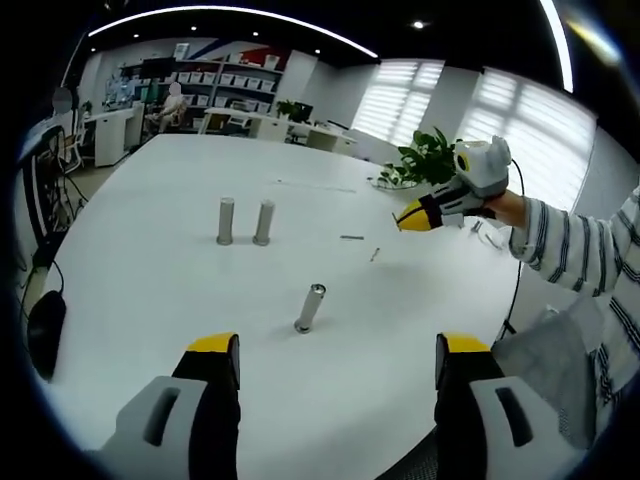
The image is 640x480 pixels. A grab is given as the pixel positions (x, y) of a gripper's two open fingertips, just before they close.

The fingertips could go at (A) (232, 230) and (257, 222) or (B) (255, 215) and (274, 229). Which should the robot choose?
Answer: B

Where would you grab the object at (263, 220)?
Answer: [[250, 219], [278, 224]]

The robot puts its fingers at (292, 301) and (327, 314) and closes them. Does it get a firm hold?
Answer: Yes

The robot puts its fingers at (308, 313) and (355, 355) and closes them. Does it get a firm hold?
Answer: No

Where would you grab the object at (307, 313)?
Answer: [[282, 298], [337, 316]]

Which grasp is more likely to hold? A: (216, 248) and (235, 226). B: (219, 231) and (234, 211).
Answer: B

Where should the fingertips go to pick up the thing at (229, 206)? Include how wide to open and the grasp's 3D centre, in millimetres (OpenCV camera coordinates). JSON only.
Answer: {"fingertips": [[214, 230], [235, 211]], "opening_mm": 58, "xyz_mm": [-149, -33, 263]}

